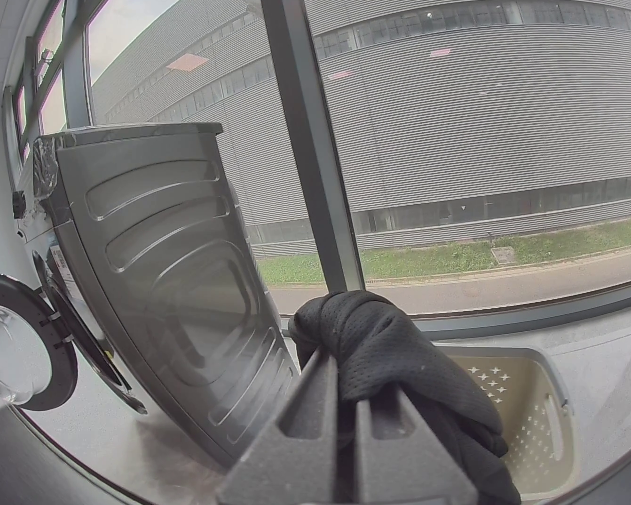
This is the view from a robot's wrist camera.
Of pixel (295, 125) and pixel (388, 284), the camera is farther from pixel (388, 284).
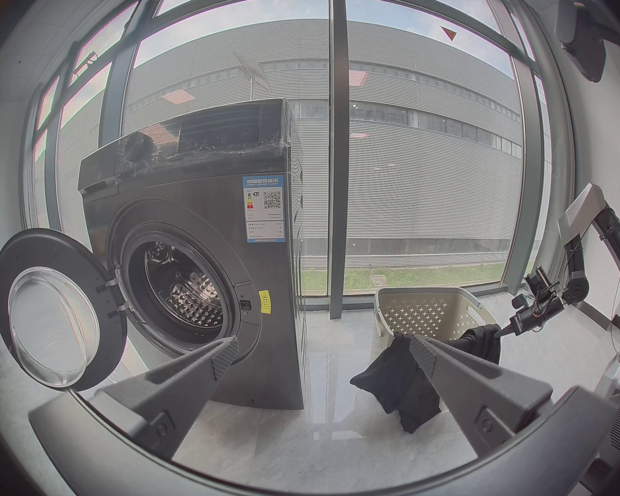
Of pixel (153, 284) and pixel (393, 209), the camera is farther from pixel (393, 209).
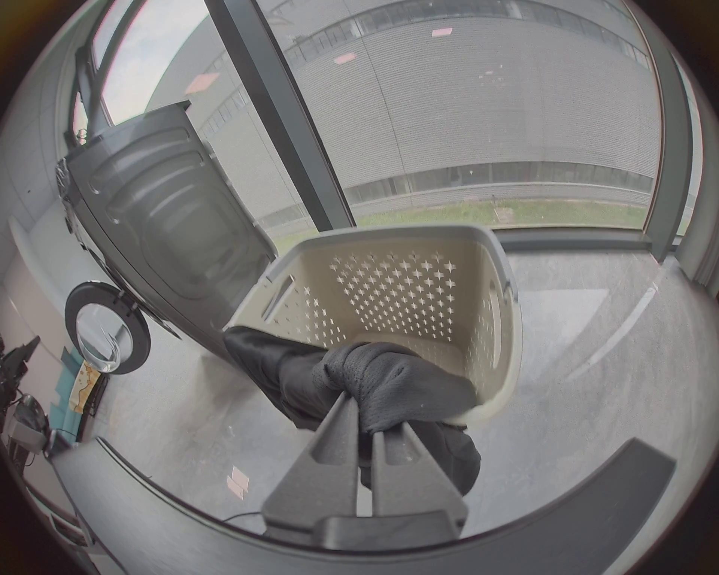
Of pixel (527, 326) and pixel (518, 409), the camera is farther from pixel (527, 326).
